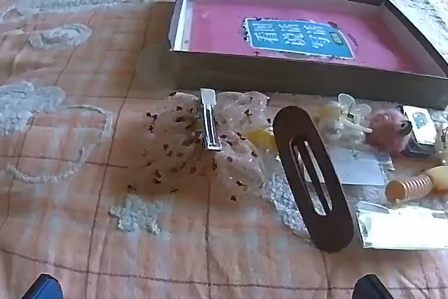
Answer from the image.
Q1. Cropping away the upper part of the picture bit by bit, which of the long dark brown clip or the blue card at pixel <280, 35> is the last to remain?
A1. the long dark brown clip

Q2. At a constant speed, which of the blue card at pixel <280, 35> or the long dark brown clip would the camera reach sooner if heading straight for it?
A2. the long dark brown clip

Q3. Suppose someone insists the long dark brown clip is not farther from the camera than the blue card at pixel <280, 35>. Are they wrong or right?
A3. right

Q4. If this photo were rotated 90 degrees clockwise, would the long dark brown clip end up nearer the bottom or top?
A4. bottom

